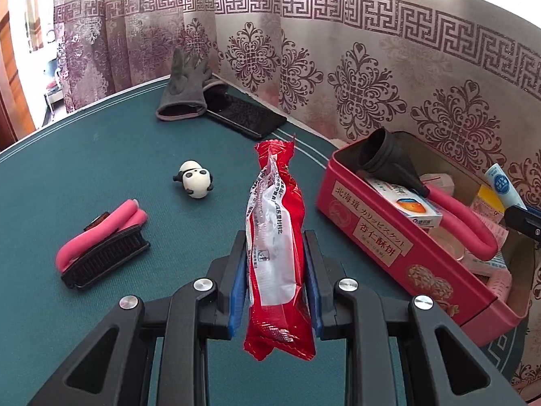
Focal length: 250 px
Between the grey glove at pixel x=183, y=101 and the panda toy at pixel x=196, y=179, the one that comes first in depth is the panda toy.
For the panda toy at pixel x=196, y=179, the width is 3.2 centimetres.
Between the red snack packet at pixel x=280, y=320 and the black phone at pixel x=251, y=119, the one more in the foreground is the red snack packet.
